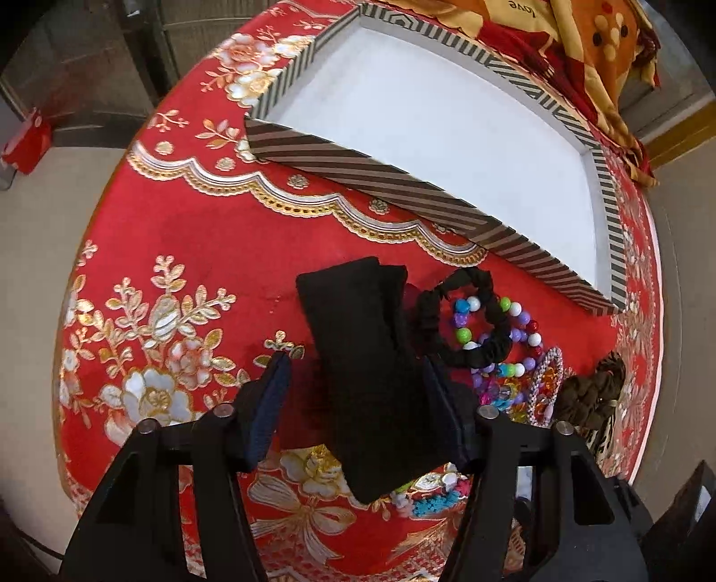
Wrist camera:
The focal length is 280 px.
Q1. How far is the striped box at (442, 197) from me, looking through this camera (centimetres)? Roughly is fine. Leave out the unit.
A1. 13

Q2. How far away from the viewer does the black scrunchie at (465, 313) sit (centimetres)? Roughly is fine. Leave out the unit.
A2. 15

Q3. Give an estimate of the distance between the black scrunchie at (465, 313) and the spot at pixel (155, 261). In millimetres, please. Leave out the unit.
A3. 185

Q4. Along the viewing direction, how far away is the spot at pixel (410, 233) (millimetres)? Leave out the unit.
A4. 164

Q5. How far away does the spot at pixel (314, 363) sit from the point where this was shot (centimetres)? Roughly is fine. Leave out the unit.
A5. 14

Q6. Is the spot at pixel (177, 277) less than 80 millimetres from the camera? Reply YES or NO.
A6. NO

